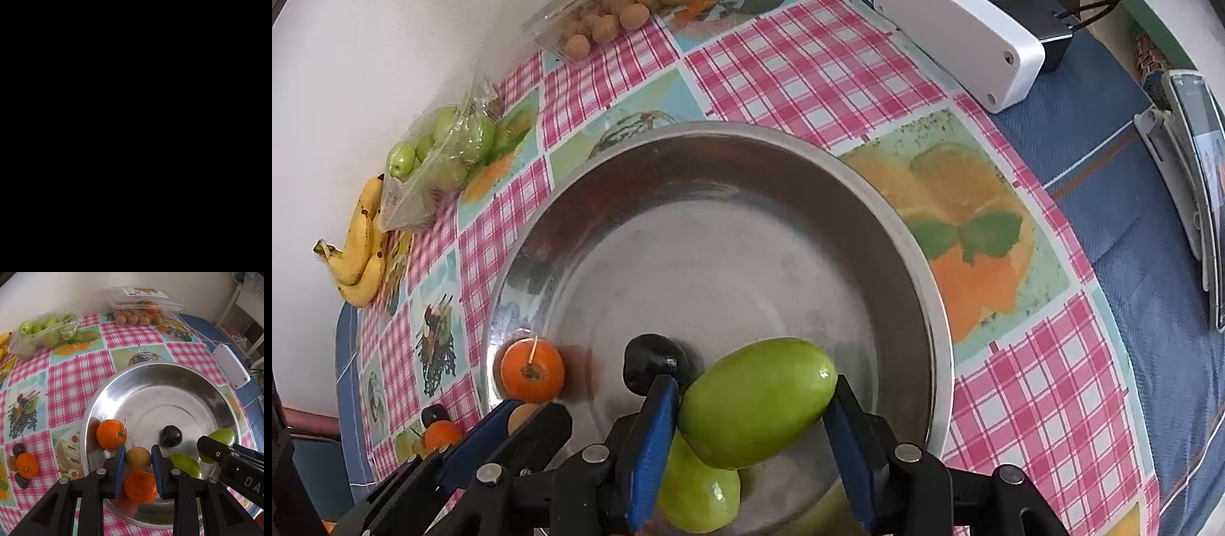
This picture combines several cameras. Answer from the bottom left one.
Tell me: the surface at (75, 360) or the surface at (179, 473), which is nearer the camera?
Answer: surface at (179, 473)
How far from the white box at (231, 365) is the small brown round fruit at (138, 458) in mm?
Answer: 299
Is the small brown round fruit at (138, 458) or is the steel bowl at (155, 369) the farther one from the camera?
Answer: steel bowl
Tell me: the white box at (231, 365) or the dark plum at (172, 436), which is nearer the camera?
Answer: dark plum
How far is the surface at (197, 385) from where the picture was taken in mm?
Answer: 190
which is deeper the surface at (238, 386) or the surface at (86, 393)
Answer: surface at (238, 386)
